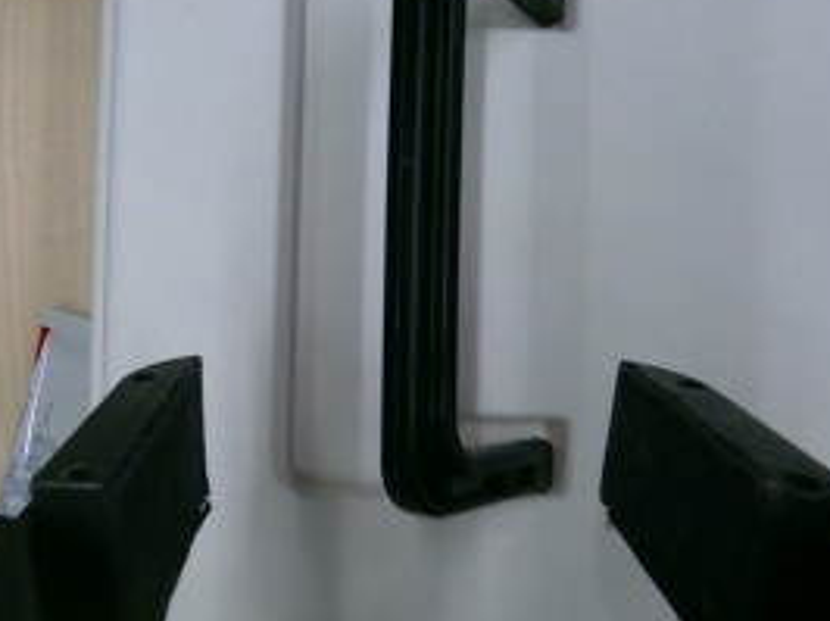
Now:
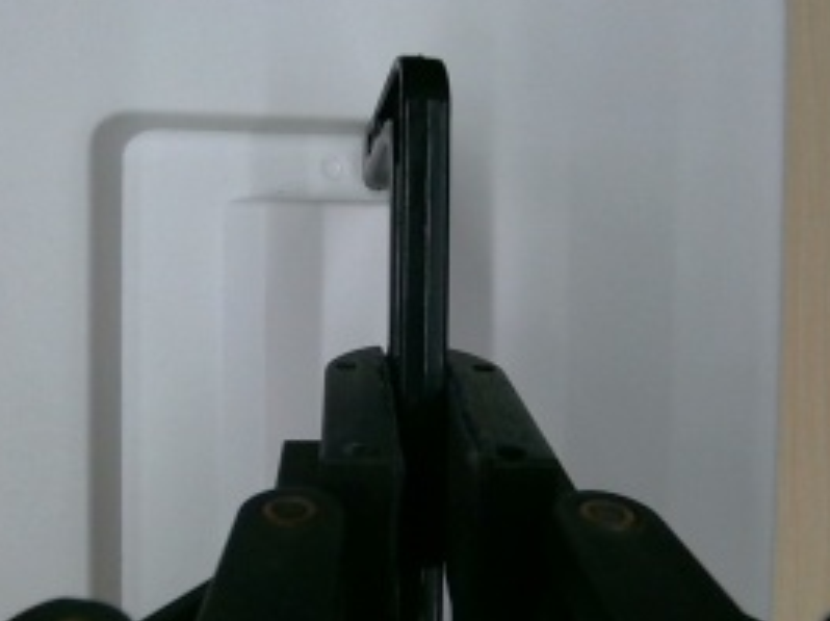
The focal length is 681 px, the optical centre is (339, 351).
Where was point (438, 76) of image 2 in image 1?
out of view
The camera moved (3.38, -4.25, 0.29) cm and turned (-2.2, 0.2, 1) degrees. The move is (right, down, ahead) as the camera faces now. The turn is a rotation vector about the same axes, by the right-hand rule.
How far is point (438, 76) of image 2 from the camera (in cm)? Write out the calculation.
Same point in image 1: out of view, so can't triangulate
Depth by eye ≈ 9.1 cm
